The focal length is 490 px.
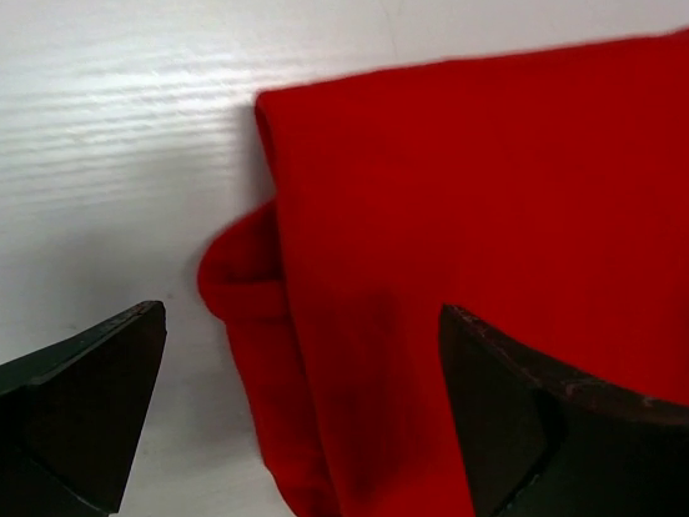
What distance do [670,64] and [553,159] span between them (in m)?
0.079

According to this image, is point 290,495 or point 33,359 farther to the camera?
point 290,495

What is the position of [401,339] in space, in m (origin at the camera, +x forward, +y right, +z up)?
(0.180, 0.021, -0.029)

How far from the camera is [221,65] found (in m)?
0.178

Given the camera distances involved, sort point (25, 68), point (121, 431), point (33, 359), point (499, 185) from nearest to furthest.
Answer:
point (33, 359) → point (121, 431) → point (25, 68) → point (499, 185)

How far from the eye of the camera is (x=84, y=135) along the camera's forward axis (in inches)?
6.59

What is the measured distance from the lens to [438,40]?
0.671 feet

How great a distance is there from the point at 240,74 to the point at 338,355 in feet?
0.361

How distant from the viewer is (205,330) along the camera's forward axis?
195 mm

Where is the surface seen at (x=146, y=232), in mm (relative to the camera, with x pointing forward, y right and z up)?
(181, -75, 10)

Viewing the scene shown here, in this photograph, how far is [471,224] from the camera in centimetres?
19.1

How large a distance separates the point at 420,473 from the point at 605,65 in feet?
0.610

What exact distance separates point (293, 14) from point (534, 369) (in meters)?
0.154

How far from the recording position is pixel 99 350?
0.345 ft

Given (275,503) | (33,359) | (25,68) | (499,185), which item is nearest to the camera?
(33,359)

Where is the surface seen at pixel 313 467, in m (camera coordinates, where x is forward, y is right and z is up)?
(0.205, -0.013, -0.088)

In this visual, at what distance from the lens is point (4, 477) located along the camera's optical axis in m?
0.073

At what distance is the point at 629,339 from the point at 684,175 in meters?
0.080

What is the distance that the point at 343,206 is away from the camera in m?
0.167

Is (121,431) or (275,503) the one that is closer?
(121,431)

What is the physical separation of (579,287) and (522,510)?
0.154 metres

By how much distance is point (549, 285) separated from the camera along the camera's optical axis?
8.42 inches

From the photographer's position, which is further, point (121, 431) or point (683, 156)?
point (683, 156)
